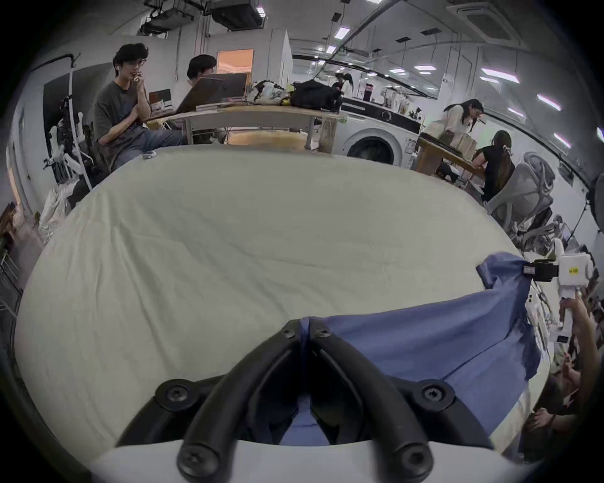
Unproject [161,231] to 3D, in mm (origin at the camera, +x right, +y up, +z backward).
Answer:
(-261, 20, -267)

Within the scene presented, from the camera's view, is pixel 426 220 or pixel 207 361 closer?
pixel 207 361

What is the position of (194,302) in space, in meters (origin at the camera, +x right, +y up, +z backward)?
(-0.139, -0.078, -0.197)

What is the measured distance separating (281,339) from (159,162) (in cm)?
76.5

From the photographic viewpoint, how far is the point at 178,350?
5.90 inches

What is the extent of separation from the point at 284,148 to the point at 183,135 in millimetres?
728

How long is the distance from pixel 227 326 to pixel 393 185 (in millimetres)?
632

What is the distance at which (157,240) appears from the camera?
0.826ft

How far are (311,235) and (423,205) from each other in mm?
436

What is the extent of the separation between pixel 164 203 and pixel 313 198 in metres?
0.350

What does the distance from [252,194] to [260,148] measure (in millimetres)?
404

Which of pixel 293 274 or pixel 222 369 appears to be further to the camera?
pixel 293 274

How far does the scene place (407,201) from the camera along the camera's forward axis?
496mm

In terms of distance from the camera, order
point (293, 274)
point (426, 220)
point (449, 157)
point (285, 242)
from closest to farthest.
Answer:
point (293, 274) → point (285, 242) → point (426, 220) → point (449, 157)

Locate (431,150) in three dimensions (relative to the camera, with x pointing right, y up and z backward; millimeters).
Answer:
(921, 653, -949)

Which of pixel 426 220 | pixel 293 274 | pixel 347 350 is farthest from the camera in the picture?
pixel 426 220

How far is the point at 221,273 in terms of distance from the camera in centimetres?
23.4

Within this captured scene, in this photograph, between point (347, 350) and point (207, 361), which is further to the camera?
point (207, 361)

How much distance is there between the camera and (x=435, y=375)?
0.432 ft

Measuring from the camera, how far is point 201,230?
0.286 m

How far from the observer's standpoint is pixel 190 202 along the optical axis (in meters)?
0.339

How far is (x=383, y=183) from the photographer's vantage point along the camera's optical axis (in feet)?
1.854

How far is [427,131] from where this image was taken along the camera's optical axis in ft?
4.724
